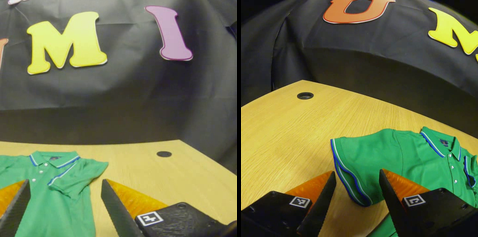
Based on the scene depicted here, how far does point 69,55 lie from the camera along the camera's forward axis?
21.10 inches

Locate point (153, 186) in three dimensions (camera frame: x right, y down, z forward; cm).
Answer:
(9.7, 18.0, 31.9)

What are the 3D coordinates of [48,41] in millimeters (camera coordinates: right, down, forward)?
(-277, -393, 524)

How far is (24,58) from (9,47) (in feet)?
0.470

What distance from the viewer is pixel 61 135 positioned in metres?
0.596

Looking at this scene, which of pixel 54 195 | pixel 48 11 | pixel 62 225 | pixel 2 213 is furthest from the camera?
pixel 48 11

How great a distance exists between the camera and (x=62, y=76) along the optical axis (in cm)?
54.1

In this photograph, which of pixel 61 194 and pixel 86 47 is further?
pixel 86 47

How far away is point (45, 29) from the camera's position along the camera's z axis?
0.518 m

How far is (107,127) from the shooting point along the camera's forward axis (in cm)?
60.3

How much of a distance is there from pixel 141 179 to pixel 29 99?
21.45 inches

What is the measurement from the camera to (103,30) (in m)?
0.525

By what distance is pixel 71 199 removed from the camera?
0.249 metres

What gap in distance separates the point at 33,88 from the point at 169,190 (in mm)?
629

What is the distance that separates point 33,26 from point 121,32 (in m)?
0.429

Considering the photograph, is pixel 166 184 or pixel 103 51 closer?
pixel 166 184

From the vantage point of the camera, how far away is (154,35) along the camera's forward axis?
0.513 metres

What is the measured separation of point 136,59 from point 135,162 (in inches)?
16.35

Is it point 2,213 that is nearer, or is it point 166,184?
point 2,213

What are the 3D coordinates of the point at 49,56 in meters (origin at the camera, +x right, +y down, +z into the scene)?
(-0.275, -0.305, 0.532)

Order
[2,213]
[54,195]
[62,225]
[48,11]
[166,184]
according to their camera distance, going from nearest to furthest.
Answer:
[2,213], [62,225], [54,195], [166,184], [48,11]

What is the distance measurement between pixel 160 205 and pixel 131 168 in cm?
33.3

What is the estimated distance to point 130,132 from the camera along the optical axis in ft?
2.038
